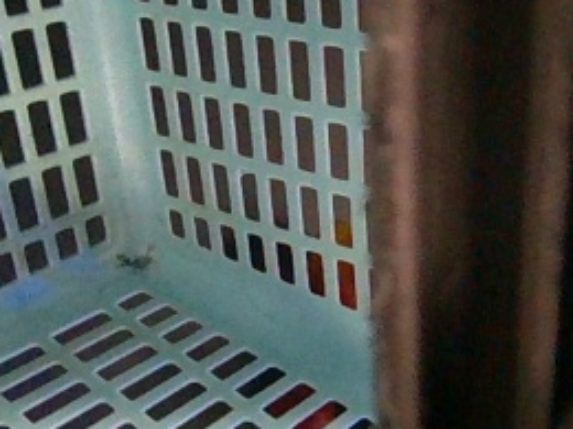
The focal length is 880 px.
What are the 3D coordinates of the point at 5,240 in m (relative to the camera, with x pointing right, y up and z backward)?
(-0.107, -0.010, -0.360)

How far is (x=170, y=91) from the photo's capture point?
35.3 cm

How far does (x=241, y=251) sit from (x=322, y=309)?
4.4 cm

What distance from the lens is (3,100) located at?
0.343 m

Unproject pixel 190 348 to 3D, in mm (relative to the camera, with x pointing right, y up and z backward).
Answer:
(-37, -54, -361)

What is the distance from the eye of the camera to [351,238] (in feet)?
1.039

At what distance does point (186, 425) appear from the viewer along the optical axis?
32.5 centimetres

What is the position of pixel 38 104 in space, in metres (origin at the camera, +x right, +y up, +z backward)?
(-0.092, 0.042, -0.352)

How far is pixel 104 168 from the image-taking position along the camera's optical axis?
0.379 m

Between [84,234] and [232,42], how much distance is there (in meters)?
0.111

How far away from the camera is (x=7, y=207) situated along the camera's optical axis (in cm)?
35.7

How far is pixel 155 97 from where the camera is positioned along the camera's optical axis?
35.9cm

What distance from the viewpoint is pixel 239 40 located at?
319mm

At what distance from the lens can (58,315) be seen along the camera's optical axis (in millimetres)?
380
